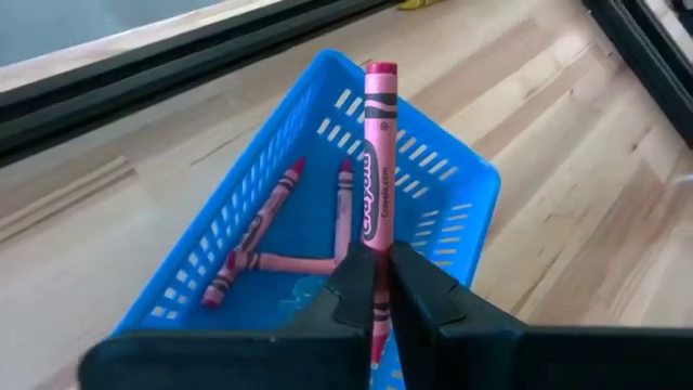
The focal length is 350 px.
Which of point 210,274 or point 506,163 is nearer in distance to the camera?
point 210,274

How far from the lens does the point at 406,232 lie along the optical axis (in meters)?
0.21

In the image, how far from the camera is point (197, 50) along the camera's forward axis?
0.19 meters

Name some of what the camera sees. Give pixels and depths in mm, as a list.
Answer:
- pink crayon (377,172): 91 mm

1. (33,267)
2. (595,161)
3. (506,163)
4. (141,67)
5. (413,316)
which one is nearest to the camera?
(413,316)

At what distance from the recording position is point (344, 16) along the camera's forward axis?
24.3 cm

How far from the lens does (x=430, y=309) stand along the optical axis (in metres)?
0.07

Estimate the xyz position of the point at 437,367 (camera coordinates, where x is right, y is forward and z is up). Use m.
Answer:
(0.015, 0.061, -0.030)

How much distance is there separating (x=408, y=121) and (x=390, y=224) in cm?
9.7

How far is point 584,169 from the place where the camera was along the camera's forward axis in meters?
0.31

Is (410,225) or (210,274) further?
(410,225)

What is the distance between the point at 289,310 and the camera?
0.589 ft

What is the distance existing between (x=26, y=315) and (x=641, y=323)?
1.304ft

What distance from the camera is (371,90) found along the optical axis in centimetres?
8.8

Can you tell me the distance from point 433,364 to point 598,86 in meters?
0.41

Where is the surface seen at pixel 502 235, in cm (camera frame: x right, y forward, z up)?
(11.0, 25.0, -2.7)

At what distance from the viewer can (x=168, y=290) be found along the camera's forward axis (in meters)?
0.12

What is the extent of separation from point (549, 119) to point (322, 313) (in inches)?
12.57
